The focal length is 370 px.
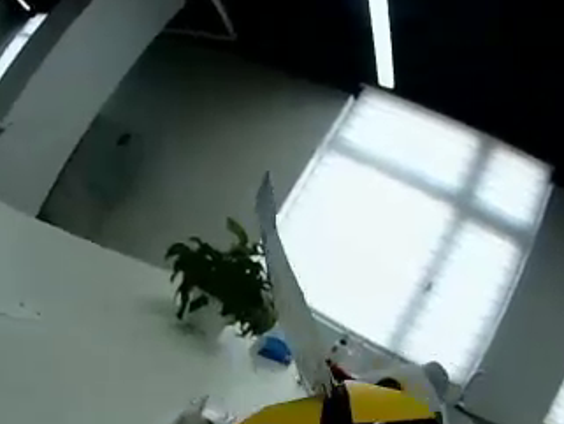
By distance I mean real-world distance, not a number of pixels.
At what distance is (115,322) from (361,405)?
0.790m

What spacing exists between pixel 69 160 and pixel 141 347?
357.4 centimetres

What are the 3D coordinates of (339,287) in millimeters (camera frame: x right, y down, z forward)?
(400, 528, 2546)

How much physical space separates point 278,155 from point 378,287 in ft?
4.216

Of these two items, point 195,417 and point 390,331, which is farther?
point 390,331

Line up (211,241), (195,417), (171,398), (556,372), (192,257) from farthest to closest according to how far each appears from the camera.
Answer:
(211,241)
(556,372)
(192,257)
(171,398)
(195,417)

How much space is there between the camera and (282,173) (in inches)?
113.82

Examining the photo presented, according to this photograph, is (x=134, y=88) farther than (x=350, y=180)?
Yes

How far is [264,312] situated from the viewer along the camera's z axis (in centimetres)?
109.5

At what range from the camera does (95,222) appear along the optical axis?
125.92 inches

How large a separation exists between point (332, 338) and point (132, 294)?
170.8 centimetres

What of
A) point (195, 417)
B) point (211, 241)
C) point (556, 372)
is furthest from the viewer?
point (211, 241)

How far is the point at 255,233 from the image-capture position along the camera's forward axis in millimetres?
2776

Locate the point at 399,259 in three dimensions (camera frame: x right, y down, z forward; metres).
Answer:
(0.814, 0.331, 2.487)

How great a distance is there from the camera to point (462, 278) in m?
2.314

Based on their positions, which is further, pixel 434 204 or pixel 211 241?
pixel 211 241

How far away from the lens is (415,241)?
2.493m

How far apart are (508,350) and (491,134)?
1664mm

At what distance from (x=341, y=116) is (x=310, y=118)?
0.261 metres

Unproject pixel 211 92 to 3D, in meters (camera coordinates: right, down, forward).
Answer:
(-0.681, -1.120, 3.362)

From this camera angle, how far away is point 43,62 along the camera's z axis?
223.1 centimetres

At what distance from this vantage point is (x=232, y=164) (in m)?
3.023

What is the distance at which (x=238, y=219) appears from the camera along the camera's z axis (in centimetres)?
285.4
